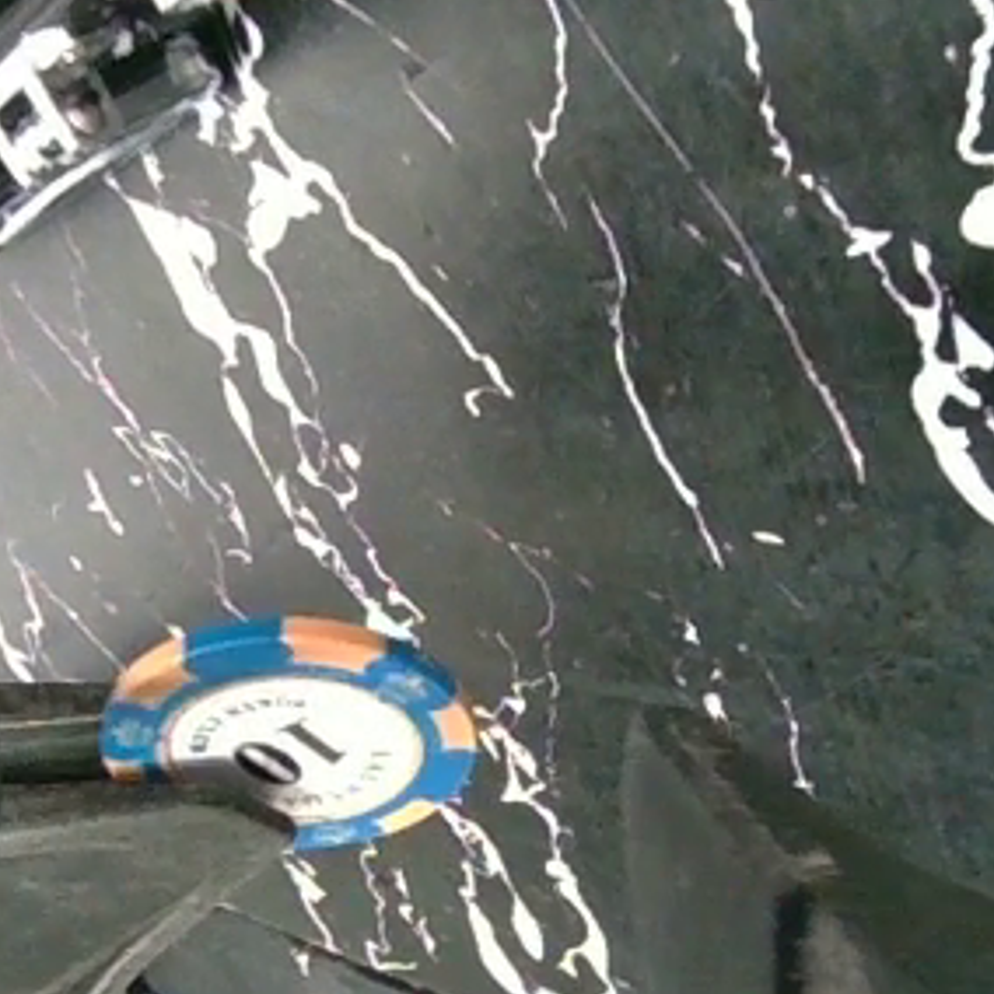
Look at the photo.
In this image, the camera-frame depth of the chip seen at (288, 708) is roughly 15.5 cm.
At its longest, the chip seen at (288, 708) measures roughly 3.8 cm.
